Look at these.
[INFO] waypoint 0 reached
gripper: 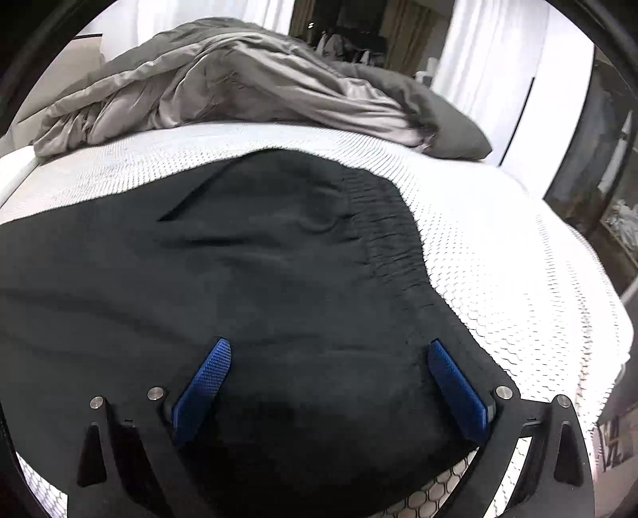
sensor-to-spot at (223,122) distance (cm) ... 51
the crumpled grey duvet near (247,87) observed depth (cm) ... 48
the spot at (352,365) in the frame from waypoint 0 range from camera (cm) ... 11
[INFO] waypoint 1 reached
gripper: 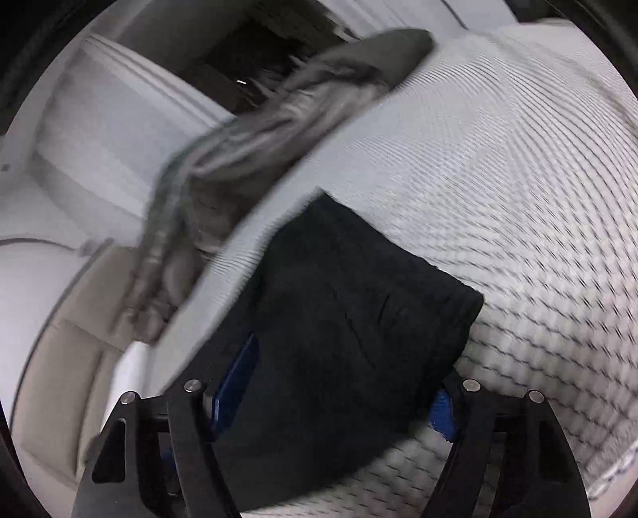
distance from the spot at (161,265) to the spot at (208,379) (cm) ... 80
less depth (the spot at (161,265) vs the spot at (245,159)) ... spot at (245,159)
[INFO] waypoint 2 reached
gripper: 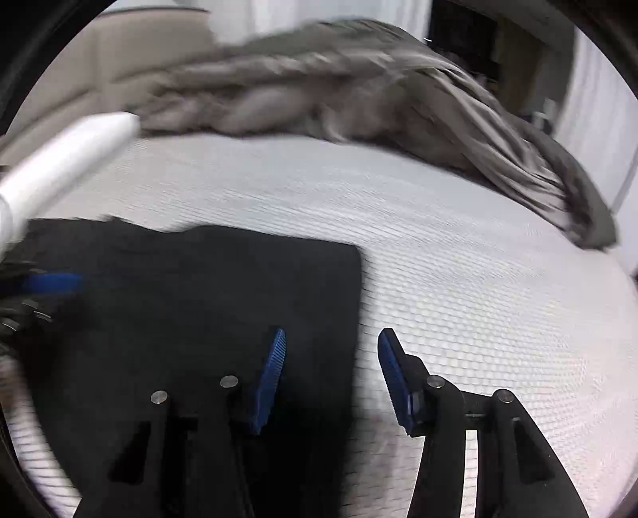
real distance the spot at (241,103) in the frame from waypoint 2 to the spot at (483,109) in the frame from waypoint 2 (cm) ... 54
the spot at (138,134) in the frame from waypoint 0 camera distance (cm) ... 43
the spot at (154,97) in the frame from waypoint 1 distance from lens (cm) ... 106
